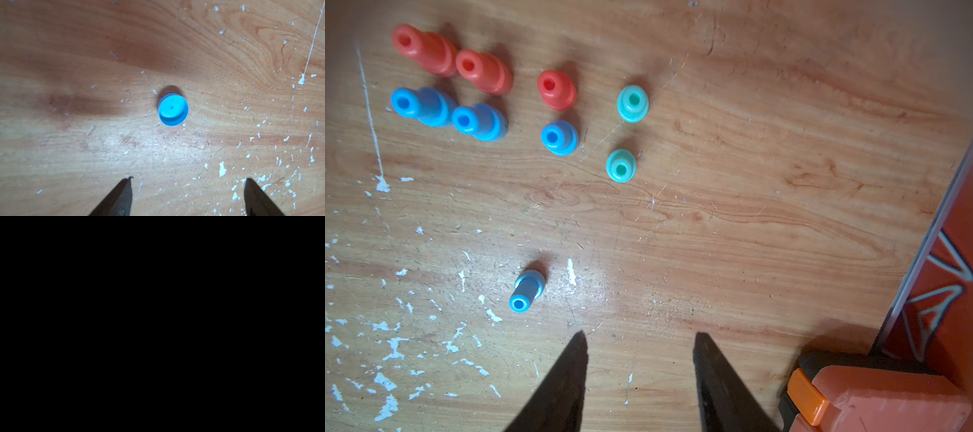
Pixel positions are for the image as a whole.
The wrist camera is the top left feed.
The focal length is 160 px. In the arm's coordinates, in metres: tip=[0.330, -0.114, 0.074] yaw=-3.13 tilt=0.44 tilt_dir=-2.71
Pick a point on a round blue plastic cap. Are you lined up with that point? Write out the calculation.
Round blue plastic cap: at (173, 110)
Where the gripper would land: (161, 137)
Offset right in the image ≈ 0.011 m
Offset up in the image ≈ 0.025 m
Image right, in the arm's axes = (cos(yaw), sin(yaw)) = (cos(-3.13), sin(-3.13)) = (-1.000, -0.012)
Image up, in the arm's axes = (-sin(yaw), cos(yaw)) = (0.012, -1.000)
Move = offset right × image right + offset up × image up = 0.011 × (-1.000, -0.012) + 0.025 × (0.012, -1.000) = (-0.011, -0.025) m
Target = tip + move = (0.330, -0.114) + (-0.011, -0.025) = (0.319, -0.139) m
Distance to move = √((-0.011)² + (-0.025)²) = 0.027 m
Lined up (within 0.02 m)? 0.027 ≥ 0.02, so no
